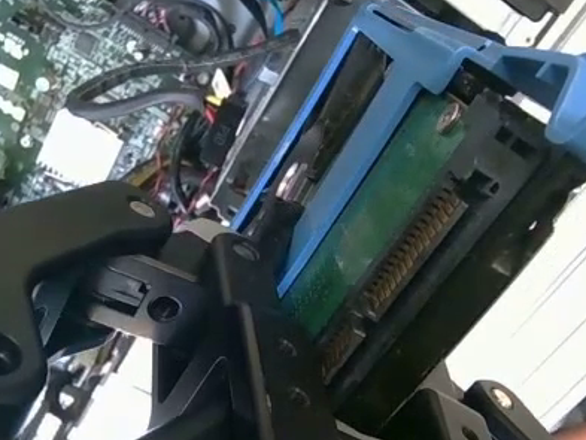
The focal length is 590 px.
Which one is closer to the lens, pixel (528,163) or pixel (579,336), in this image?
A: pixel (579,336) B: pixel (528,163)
B
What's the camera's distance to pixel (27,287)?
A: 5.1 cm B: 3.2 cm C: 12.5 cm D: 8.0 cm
D
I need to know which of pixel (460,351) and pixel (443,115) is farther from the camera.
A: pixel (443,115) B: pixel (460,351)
B
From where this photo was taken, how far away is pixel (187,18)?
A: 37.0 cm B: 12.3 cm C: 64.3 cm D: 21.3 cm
A
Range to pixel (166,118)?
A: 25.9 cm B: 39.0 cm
B
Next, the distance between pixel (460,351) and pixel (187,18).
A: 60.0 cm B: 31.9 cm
B
